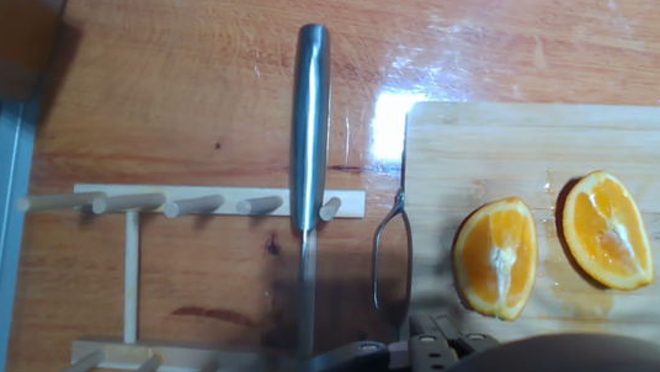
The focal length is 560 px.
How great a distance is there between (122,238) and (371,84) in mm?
220

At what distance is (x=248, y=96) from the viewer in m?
0.418

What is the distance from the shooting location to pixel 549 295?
386 millimetres

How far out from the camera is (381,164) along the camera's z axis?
0.412 m

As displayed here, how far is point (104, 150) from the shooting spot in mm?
426

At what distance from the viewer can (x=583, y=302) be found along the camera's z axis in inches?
15.15

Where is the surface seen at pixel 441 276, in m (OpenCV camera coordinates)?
(0.079, 0.064, 0.392)

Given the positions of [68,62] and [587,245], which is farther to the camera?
[68,62]

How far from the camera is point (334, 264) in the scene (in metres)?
0.414

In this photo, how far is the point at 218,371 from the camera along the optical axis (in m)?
0.403

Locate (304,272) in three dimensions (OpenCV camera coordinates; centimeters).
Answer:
(-1.9, 6.4, 41.0)

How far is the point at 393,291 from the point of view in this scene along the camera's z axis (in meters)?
0.411

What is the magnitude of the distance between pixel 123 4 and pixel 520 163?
0.314 metres

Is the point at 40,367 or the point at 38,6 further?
the point at 40,367

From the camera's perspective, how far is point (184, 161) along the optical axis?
0.422 meters

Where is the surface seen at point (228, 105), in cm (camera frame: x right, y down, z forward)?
(-7.6, -6.0, 41.9)

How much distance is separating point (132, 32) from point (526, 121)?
296 millimetres

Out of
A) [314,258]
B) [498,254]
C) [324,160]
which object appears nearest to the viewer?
[498,254]

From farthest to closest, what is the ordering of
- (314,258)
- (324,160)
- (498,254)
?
(314,258)
(324,160)
(498,254)

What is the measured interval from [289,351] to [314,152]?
0.153 metres

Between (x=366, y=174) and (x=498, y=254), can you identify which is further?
(x=366, y=174)

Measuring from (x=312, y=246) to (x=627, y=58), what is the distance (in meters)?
0.264

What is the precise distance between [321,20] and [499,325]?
25.5 cm
